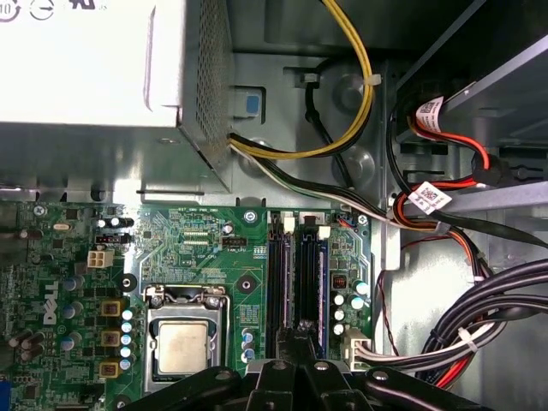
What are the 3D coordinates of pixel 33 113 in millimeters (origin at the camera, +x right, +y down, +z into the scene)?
(-55, -22, 77)

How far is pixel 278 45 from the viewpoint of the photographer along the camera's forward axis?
0.23 metres

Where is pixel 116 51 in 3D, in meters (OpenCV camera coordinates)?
(-0.036, -0.037, 0.078)

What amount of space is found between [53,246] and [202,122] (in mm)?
163

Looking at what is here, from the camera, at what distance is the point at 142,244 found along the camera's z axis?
0.22m

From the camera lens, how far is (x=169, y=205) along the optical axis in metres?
0.22

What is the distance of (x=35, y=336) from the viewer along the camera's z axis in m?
0.20

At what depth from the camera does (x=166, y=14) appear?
79 millimetres

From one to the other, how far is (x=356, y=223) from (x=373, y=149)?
0.06 metres

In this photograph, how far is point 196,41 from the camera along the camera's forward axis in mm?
95

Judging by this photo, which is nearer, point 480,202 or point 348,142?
point 480,202

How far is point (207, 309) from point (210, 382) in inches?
4.32

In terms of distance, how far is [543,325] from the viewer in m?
0.25

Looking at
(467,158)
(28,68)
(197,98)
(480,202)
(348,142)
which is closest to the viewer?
(28,68)

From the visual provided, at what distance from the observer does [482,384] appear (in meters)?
0.24

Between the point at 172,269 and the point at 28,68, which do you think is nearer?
the point at 28,68

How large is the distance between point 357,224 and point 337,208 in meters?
0.02
